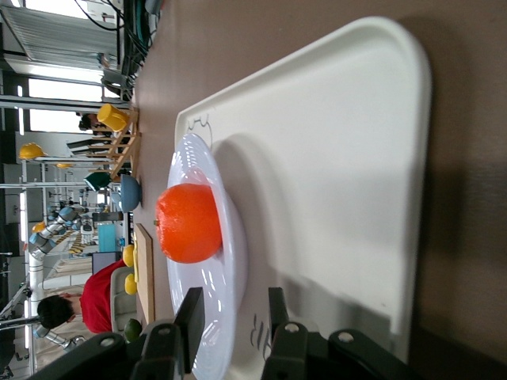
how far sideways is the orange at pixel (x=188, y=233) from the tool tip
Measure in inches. That's 1.8 in left.
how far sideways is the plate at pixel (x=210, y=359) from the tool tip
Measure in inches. That's 0.9 in left.
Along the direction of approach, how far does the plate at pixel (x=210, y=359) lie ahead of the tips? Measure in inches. 2.2 in ahead.
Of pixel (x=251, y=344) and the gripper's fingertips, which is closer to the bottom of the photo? Pixel (x=251, y=344) is nearer the bottom of the photo than the gripper's fingertips.
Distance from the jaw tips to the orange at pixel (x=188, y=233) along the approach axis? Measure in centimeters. Estimated 10.3 cm.
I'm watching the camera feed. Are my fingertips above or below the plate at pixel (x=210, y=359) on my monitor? In the picture, the fingertips are above the plate at pixel (x=210, y=359).
